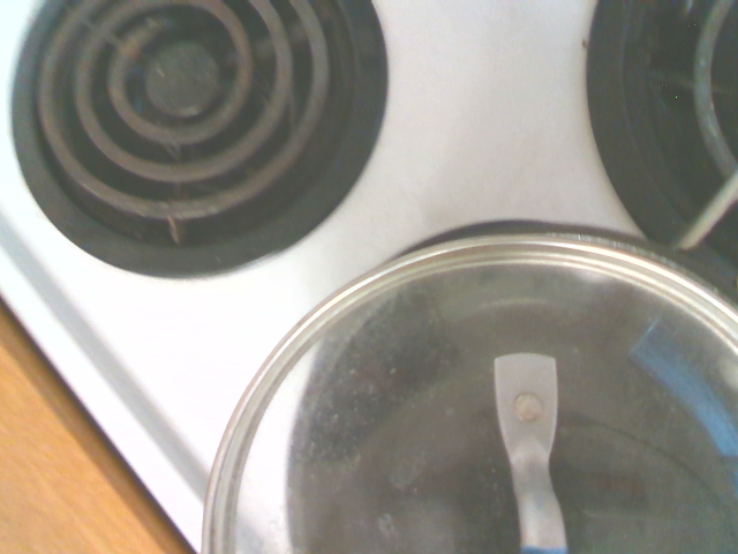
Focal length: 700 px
Operator: What's the camera's distance to the surface at [183, 329]?
Robot: 32.2 cm.
Operator: Can you tell how far the surface at [111, 189] is from the camera?
Robot: 32.3 cm.
Operator: Camera-to-surface at [298, 234] range?
Robot: 31.9 cm.
Operator: Are the camera and the surface at [315, 184] less than 64 cm apart? Answer yes or no.
Robot: Yes.
